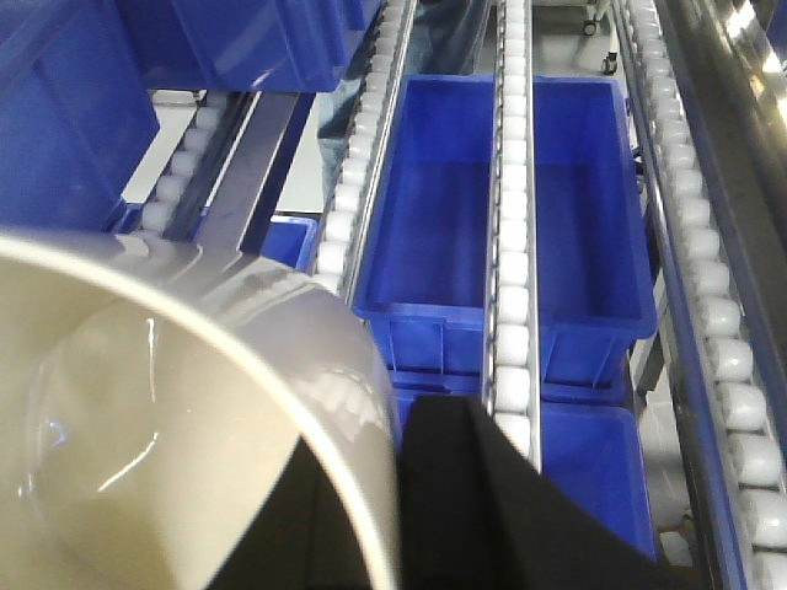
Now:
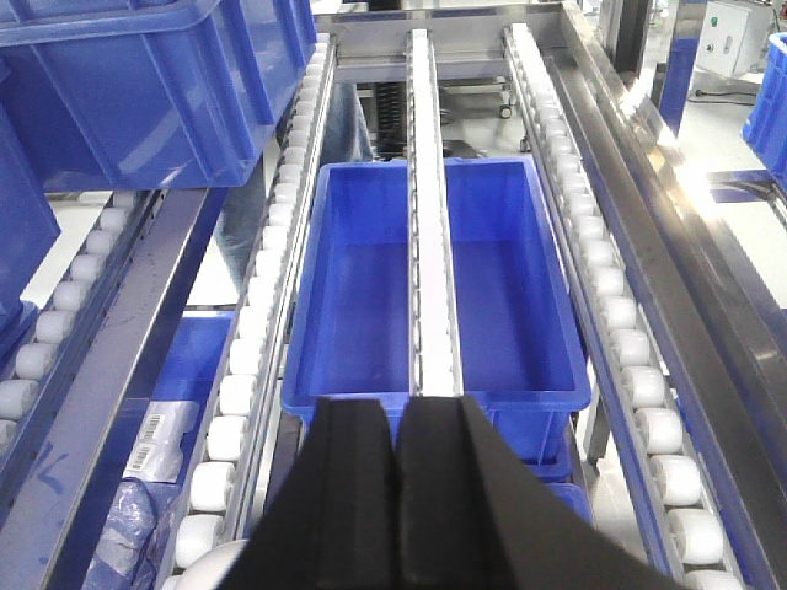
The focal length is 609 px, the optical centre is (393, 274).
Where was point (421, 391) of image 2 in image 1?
[496, 304]
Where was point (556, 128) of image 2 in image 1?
[654, 48]
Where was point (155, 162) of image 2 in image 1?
[248, 63]
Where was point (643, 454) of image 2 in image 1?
[711, 380]
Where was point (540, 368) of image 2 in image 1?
[605, 295]
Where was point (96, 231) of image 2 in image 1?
[192, 129]
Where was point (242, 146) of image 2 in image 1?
[335, 51]
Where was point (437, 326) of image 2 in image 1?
[515, 243]
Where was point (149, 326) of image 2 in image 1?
[246, 222]
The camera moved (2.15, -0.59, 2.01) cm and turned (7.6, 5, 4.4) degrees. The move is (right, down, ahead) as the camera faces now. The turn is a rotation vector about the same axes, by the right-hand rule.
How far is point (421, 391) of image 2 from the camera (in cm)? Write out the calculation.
Same point in image 1: (496, 304)
Lens distortion: small
With the camera's turn undone = (496, 304) rotated by (-7.6, -5, -4.4) degrees = (448, 379)
Shift in x = 448 - 421 = 27 px
Pixels from centre = 448 - 393 = 55 px
Depth = (focal length · move right - pixels from centre · move ahead) / shift = (609 · 2.15 - 55 · 2.01) / 27 = (1309.35 - 110.55) / 27 = 1198.8 / 27 = 44.4 cm
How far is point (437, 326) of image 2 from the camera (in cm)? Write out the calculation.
Same point in image 1: (515, 243)
Lens distortion: small
With the camera's turn undone = (515, 243) rotated by (-7.6, -5, -4.4) degrees = (461, 317)
Shift in x = 461 - 437 = 24 px
Pixels from centre = 461 - 393 = 68 px
Depth = (focal length · move right - pixels from centre · move ahead) / shift = (609 · 2.15 - 68 · 2.01) / 24 = (1309.35 - 136.68) / 24 = 1172.67 / 24 = 48.9 cm
